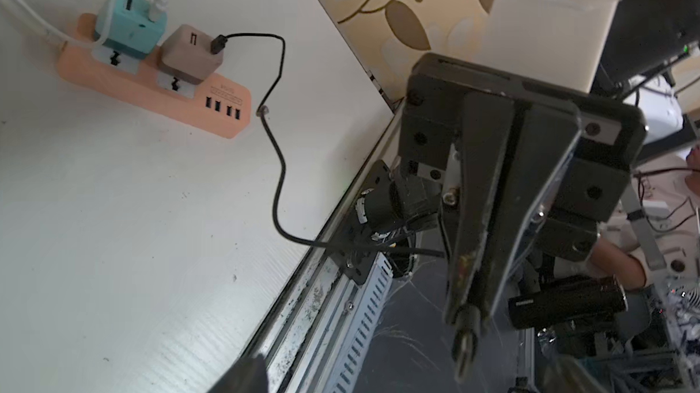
<question>Would swinging the camera left bring the teal adapter seen at [133, 38] closer to the middle of the image? Answer in JSON.</question>
<answer>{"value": "yes"}</answer>
<question>Between saying the orange power strip seen at [210, 106] is on the photo's right and saying it is on the photo's left, which is the mistake, the second or the first? Answer in JSON.</question>
<answer>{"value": "the first"}</answer>
